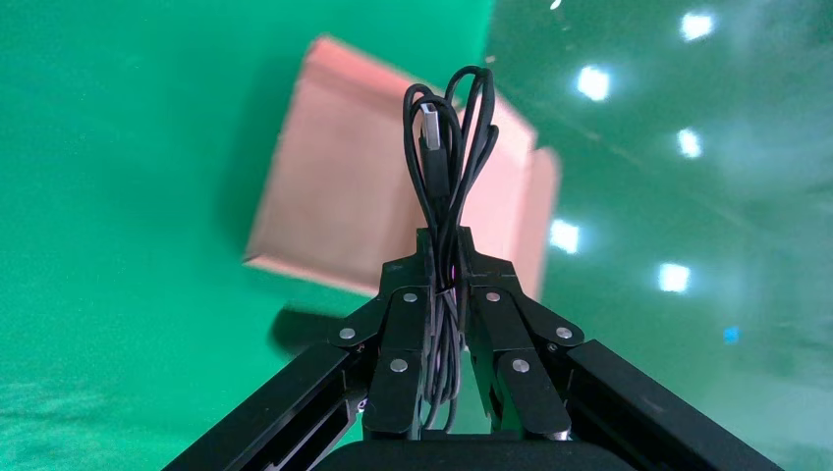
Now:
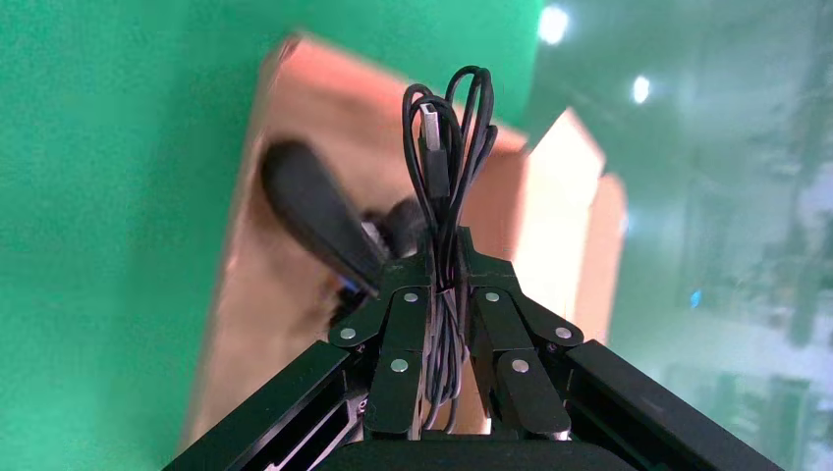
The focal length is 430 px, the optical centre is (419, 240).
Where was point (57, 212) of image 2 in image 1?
[205, 119]
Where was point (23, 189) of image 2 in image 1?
[193, 107]
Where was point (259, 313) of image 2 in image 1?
[296, 189]
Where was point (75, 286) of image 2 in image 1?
[208, 156]
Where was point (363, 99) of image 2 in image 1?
[363, 80]
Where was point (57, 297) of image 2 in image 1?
[200, 160]
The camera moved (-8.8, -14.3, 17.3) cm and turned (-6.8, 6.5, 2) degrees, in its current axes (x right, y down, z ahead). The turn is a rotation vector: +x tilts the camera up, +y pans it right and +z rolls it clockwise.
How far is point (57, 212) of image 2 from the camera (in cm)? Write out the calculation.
Same point in image 1: (205, 119)
Lens distortion: small
Without the rotation = (205, 119) rotated by (6.8, -6.5, -2) degrees = (123, 60)
Disparity in y = 60 - 212 = -152 px
Pixels from centre = 60 - 240 = -180 px
Depth = (focal length * move down - pixels from centre * move ahead) / disparity = (430 * (-14.3) - (-180) * 17.3) / (-152) = (-6149 - (-3114)) / (-152) = -3035 / (-152) = 20.0 cm
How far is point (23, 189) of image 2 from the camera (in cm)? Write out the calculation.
Same point in image 1: (193, 107)
Lens distortion: small
Without the rotation = (193, 107) rotated by (6.8, -6.5, -2) degrees = (108, 46)
Disparity in y = 46 - 189 = -143 px
Pixels from centre = 46 - 240 = -194 px
Depth = (focal length * move down - pixels from centre * move ahead) / disparity = (430 * (-14.3) - (-194) * 17.3) / (-143) = (-6149 - (-3356.2)) / (-143) = -2792.8 / (-143) = 19.5 cm
